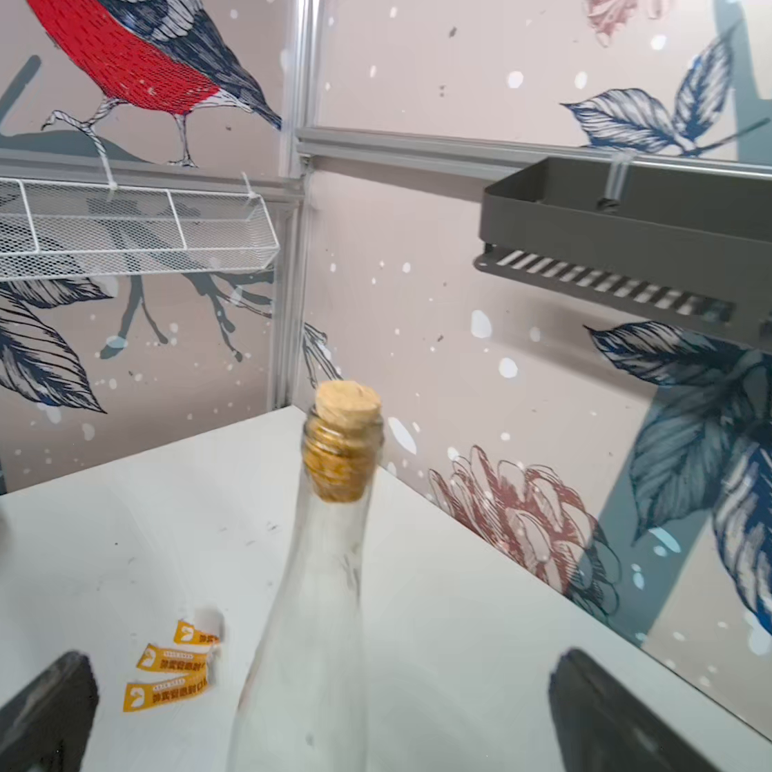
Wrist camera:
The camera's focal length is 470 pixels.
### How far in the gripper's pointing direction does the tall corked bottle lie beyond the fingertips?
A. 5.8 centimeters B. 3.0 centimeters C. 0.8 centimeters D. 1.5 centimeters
A.

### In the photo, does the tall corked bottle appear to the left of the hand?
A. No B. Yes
B.

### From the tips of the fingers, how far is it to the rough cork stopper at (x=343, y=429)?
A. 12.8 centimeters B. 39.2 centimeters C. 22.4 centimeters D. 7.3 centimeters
D.

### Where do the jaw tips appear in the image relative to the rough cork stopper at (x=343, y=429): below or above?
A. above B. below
B.

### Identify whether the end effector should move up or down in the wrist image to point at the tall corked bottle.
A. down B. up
A.

